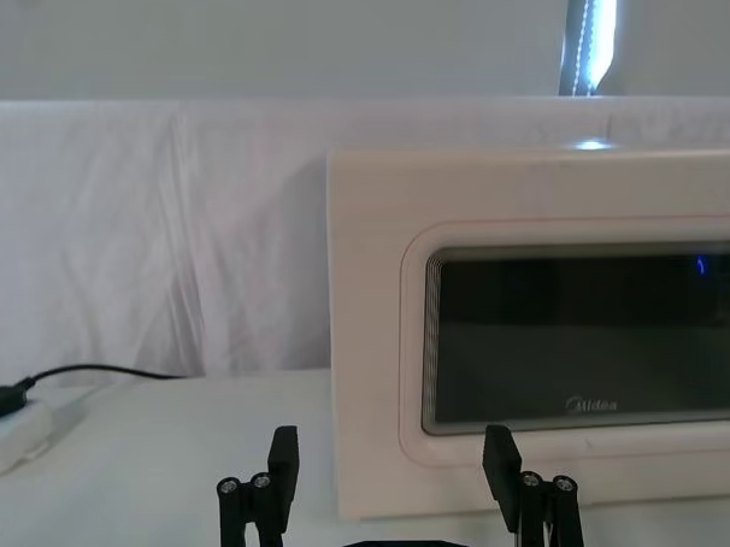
In three-dimensional space, how far apart are the white plug block at (7, 434) and the surface at (355, 454) (inches)?
Around 11.9 inches

Tell me how far into the scene the white plug block at (7, 434) sits, measured from the camera. Answer in inches.
Around 15.2 inches

Please estimate how far the surface at (401, 395) lies from the surface at (537, 352). Answer in inches.
Around 3.5 inches

Figure out whether the surface at (537, 45) or the surface at (296, 287) is nearer the camera.
The surface at (296, 287)

Quick one: depth of the surface at (537, 352) (inches)?
Around 11.6 inches

how about the surface at (228, 364), is it farther than 60 inches from the camera
Write 1 for yes and 0 for no.
0

If I'm looking through this camera, how far away is the surface at (355, 454) (inches)?
Around 11.8 inches

